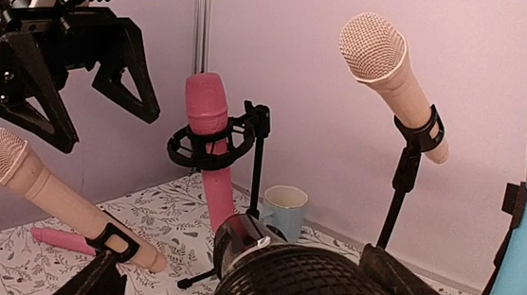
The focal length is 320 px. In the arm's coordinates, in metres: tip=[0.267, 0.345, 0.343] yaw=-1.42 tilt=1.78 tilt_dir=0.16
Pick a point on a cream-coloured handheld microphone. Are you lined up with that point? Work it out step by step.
Cream-coloured handheld microphone: at (9, 159)
Where the gripper would land if it went straight down: below the image
Error right in the image ≈ -0.190 m
Error up in the image ≈ 0.124 m
Image right, in the arm's axes = (cos(yaw), sin(yaw)) = (cos(-1.42), sin(-1.42)) = (0.150, -0.989)
Image up, in the arm's axes = (-sin(yaw), cos(yaw)) = (0.989, 0.150)
Move = error right × image right + error up × image up = -0.190 × (0.150, -0.989) + 0.124 × (0.989, 0.150) = (0.094, 0.207) m
New position = tip + move = (0.267, 0.345) + (0.094, 0.207) = (0.361, 0.552) m
Distance to move = √(0.094² + 0.207²) = 0.227 m
Lined up (within 0.02 m)? 0.227 ≥ 0.02, so no
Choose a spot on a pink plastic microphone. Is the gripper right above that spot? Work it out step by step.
Pink plastic microphone: at (207, 98)
Where the gripper would land if it went straight down: below the image
Error right in the image ≈ -0.031 m
Error up in the image ≈ 0.234 m
Image right, in the arm's axes = (cos(yaw), sin(yaw)) = (cos(-1.42), sin(-1.42)) = (0.150, -0.989)
Image up, in the arm's axes = (-sin(yaw), cos(yaw)) = (0.989, 0.150)
Move = error right × image right + error up × image up = -0.031 × (0.150, -0.989) + 0.234 × (0.989, 0.150) = (0.227, 0.066) m
New position = tip + move = (0.267, 0.345) + (0.227, 0.066) = (0.494, 0.411) m
Distance to move = √(0.227² + 0.066²) = 0.236 m
Lined up (within 0.02 m)? 0.236 ≥ 0.02, so no
